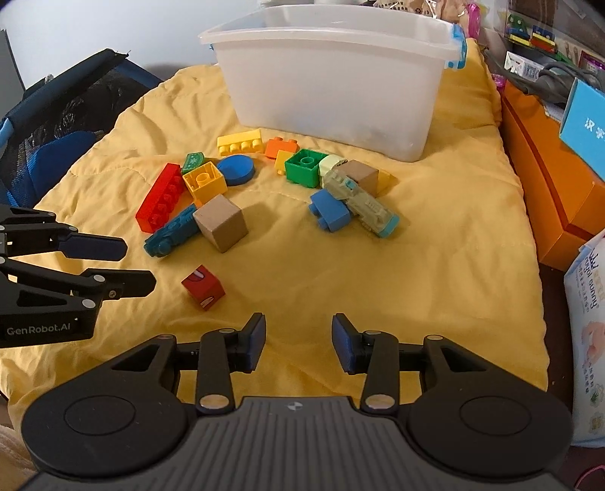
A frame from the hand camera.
- viewer distance to the spot at pixel (214, 135): 0.329 meters
- the pale train at (359, 201) camera depth: 0.199 meters
- measured depth of the blue brick at (329, 211): 0.211 meters
- straight-line distance the blue brick at (329, 211) to the pale train at (359, 201): 0.025 meters
- the red cube at (203, 286) ↔ the spot at pixel (321, 118) distance: 0.213 meters
- distance from camera to the spot at pixel (68, 175): 0.316 meters
- the spot at pixel (264, 44) depth estimate: 0.216 meters
